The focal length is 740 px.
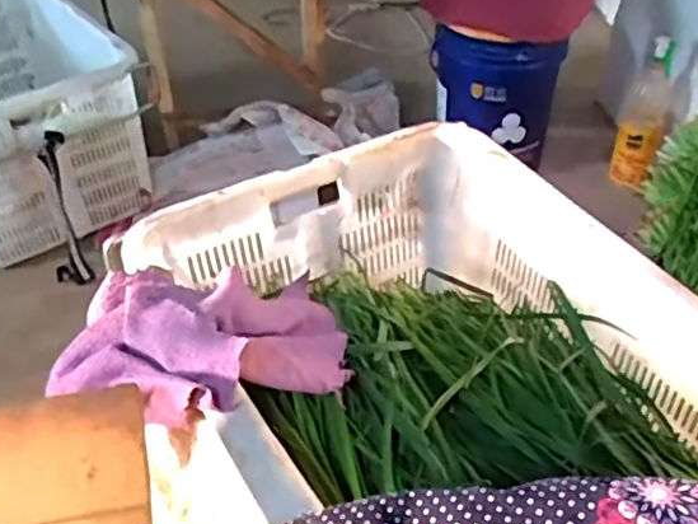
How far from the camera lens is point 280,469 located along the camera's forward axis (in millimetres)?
588

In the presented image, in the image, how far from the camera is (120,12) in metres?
1.70

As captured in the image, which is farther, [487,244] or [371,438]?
[487,244]

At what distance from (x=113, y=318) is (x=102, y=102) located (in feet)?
3.08

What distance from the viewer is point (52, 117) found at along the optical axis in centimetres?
148.2

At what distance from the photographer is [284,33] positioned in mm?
2483

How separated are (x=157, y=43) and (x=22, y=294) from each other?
0.63 m

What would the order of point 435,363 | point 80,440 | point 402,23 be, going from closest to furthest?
point 80,440
point 435,363
point 402,23

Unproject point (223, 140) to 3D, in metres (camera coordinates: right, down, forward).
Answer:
(-0.281, -0.265, 1.766)

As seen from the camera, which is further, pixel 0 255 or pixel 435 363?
pixel 0 255

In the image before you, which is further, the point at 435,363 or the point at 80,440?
the point at 435,363

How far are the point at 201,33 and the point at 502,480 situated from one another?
1.35 metres

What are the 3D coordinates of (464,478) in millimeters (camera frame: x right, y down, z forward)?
(119, 223, 726)

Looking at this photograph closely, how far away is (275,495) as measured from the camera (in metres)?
0.58

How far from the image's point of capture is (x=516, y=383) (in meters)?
0.81

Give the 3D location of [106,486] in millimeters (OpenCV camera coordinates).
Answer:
(-166, 155, 503)

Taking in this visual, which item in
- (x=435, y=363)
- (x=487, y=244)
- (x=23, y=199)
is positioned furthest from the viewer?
(x=23, y=199)

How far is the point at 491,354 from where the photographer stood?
0.84m

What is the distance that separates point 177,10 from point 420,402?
1.24 m

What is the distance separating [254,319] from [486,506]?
1.470 feet

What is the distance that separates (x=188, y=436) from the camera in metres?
0.72

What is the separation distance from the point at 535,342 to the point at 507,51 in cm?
88.6

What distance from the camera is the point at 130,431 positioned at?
0.55 m
